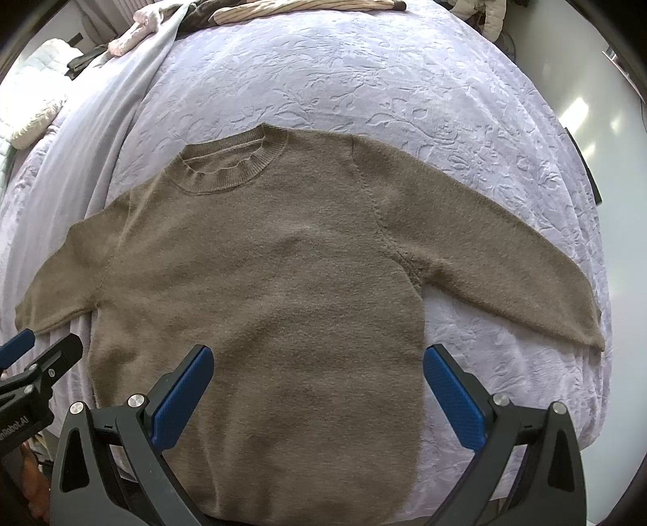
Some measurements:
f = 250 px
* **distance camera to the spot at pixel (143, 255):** 26.1 cm.
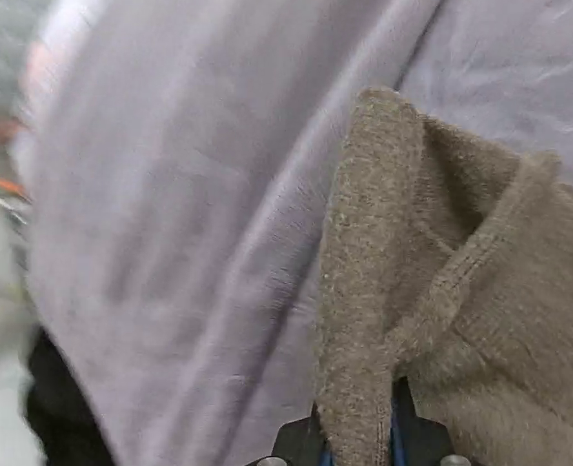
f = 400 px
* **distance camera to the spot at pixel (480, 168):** 13.8 cm.
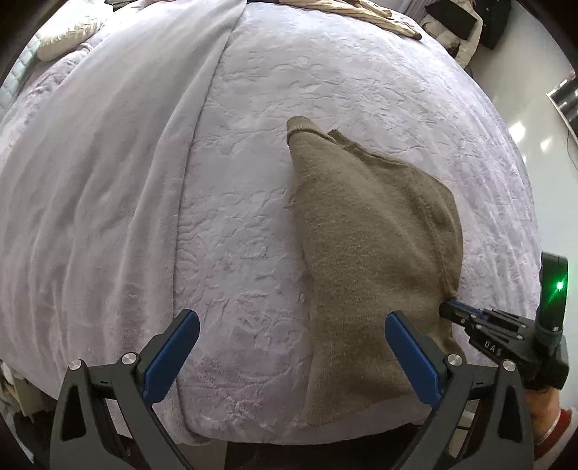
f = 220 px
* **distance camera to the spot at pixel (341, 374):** 12.8 cm.
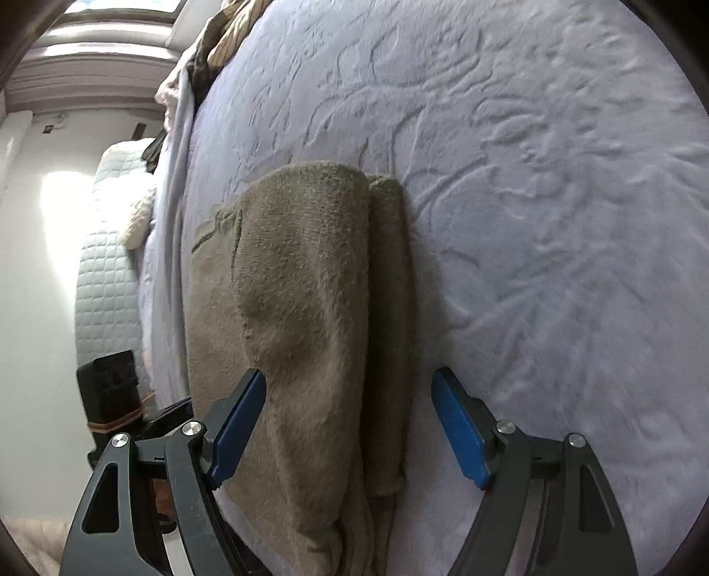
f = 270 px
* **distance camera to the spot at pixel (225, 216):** 22.5 cm.
